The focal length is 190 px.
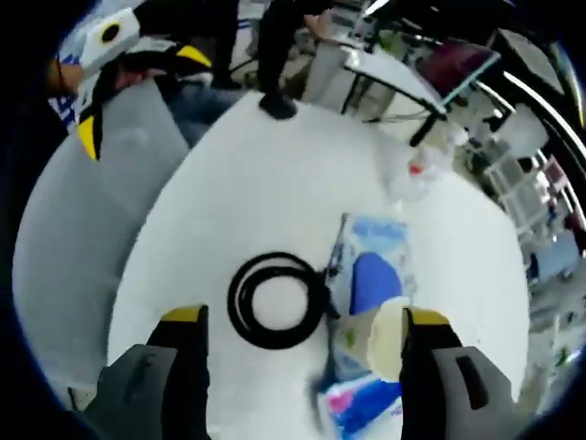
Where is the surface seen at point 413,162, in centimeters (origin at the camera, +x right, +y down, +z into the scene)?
(17.6, -9.8, 26.3)

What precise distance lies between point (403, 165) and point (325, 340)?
0.393 metres

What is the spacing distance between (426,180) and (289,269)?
241 mm

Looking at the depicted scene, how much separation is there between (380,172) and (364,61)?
33.1 cm

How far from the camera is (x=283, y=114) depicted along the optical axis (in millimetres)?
359

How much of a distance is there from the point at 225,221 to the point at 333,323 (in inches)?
7.21

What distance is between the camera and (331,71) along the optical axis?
126.0cm

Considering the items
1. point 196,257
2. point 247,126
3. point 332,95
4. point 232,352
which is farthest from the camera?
point 332,95

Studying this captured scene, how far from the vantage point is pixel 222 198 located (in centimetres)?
25.4

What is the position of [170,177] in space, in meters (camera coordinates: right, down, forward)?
(-0.215, -0.076, 0.259)

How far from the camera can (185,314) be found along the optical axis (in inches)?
3.28

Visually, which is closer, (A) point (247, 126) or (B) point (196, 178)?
(B) point (196, 178)

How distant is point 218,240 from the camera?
22.6 cm

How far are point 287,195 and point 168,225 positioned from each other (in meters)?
0.177

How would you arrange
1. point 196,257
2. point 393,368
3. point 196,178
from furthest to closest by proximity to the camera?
point 196,178 → point 196,257 → point 393,368

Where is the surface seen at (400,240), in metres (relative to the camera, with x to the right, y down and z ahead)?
(0.149, 0.025, 0.269)

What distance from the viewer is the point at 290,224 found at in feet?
0.850

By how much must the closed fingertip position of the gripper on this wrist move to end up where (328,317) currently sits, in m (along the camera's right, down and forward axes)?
(0.019, 0.054, 0.080)

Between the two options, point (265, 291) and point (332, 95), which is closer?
point (265, 291)

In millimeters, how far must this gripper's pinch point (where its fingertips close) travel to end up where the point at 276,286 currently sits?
99

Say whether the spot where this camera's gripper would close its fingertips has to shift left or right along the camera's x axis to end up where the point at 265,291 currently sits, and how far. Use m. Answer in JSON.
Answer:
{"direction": "left", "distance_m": 0.053}

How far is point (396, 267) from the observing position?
251 millimetres

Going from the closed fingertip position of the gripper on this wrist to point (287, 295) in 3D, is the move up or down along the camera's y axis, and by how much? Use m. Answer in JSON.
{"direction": "down", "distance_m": 0.027}

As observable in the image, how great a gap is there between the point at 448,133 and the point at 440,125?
159.06 inches

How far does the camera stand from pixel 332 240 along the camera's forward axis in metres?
0.262

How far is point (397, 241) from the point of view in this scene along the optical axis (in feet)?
0.882

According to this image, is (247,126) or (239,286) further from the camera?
(247,126)
